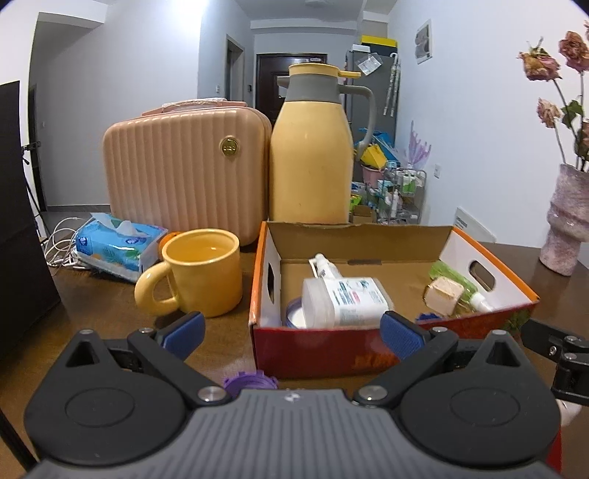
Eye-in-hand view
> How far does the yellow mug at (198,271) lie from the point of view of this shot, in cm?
28.7 centimetres
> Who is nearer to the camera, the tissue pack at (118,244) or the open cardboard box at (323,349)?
the open cardboard box
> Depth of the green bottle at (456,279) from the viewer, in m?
0.346 metres
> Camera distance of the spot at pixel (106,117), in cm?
235.1 centimetres
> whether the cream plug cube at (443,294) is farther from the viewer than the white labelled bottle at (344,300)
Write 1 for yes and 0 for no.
1
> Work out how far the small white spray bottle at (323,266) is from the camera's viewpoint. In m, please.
0.385 metres
